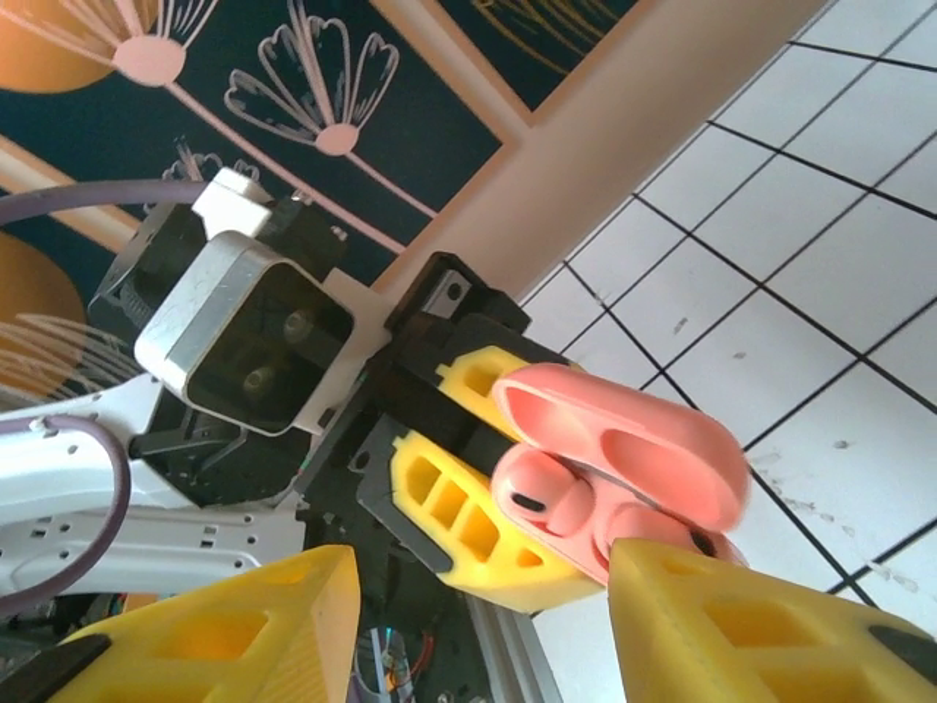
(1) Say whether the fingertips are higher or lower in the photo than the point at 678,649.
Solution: higher
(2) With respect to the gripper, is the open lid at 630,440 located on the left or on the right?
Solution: right
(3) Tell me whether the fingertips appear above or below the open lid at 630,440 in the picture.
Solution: below
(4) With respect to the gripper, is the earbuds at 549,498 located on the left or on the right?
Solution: right
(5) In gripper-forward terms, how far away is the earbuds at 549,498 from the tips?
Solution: 3.0 cm
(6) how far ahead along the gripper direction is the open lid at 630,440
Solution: 2.8 cm
